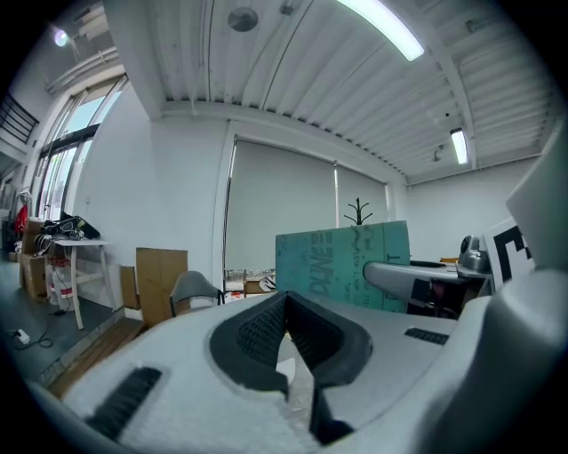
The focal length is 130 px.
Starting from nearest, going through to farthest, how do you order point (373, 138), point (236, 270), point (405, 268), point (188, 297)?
point (405, 268) < point (188, 297) < point (236, 270) < point (373, 138)

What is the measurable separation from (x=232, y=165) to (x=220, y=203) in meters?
0.629

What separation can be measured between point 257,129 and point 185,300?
2.325 m

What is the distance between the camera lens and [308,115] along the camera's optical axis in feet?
5.478

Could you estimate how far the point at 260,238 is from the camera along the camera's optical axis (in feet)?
5.659

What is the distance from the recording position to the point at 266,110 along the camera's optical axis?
61.87 inches

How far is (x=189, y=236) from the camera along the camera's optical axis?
50.03 inches

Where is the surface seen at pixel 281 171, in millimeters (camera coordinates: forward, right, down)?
(1892, -40, -828)

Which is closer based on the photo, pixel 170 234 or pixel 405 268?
pixel 405 268

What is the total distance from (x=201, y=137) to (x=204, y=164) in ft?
1.368

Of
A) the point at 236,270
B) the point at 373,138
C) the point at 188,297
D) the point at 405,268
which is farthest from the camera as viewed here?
the point at 373,138

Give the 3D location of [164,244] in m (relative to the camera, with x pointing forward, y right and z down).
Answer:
(1.162, -1.285, 0.188)

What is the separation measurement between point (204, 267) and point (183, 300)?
0.423m

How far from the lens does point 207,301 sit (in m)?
1.267

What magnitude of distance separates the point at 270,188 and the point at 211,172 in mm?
794

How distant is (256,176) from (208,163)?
64.2 centimetres

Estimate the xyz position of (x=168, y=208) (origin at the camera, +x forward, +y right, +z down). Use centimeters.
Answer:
(120.2, -126.9, -20.9)

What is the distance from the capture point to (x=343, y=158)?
2.195 metres

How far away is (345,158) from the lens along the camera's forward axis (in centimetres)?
220.8

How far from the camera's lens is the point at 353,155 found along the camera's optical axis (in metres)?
2.188

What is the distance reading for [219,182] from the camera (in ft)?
4.597

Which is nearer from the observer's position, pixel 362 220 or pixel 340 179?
pixel 362 220

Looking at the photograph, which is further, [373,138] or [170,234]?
[373,138]
